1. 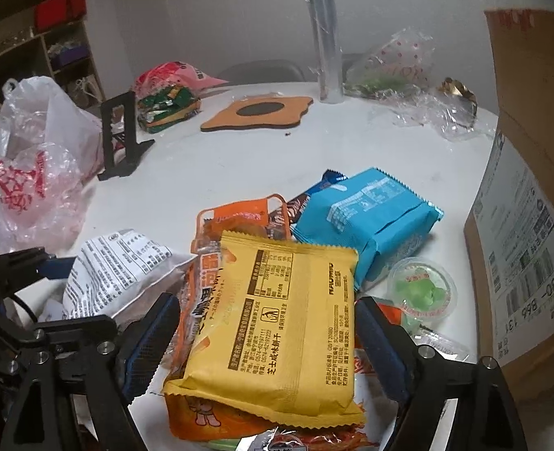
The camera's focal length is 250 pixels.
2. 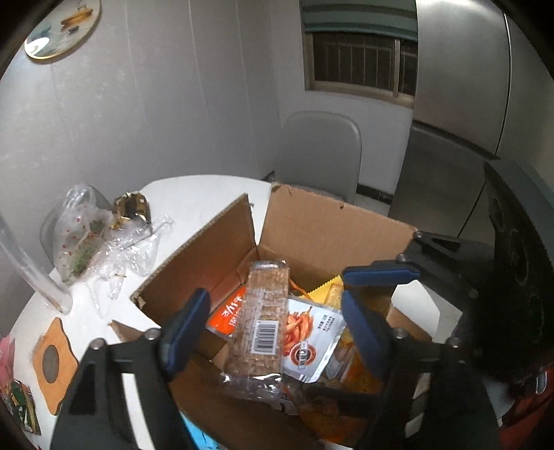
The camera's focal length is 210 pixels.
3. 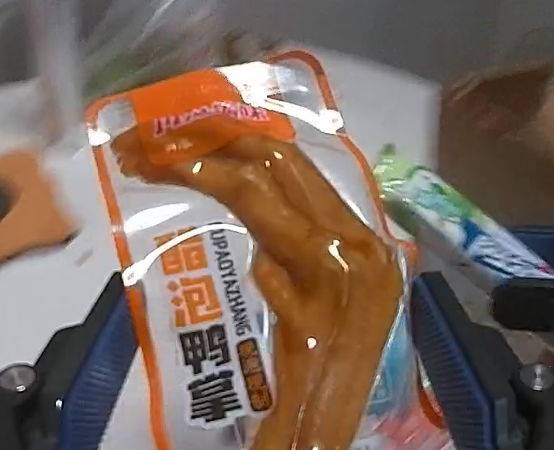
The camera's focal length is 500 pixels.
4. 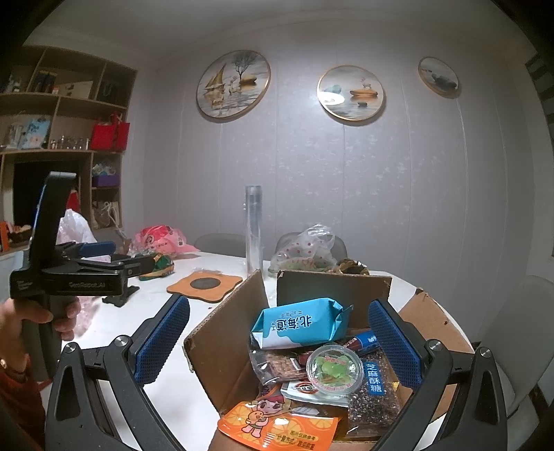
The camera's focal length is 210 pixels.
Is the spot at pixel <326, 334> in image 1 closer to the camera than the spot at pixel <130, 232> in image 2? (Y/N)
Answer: Y
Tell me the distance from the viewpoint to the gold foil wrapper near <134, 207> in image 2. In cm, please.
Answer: 43.7 centimeters
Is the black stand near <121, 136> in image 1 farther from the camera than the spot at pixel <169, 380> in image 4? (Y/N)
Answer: Y
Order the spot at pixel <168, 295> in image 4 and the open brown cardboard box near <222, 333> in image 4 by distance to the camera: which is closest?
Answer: the open brown cardboard box near <222, 333> in image 4
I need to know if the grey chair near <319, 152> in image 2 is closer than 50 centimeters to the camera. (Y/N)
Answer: N
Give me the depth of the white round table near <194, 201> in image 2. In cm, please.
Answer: 51.7 centimeters
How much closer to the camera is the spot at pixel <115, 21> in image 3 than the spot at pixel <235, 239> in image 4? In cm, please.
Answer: 57.7 centimeters
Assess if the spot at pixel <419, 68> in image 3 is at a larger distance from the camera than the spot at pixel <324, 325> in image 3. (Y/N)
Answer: Y
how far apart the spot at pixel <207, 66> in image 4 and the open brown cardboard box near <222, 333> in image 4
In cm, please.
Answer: 185.8 centimeters
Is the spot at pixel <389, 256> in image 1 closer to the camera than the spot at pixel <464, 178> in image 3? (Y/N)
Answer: Y
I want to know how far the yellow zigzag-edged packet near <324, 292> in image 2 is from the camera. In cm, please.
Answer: 19.3 centimeters
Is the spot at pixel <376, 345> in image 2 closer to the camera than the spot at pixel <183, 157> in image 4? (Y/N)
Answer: Y
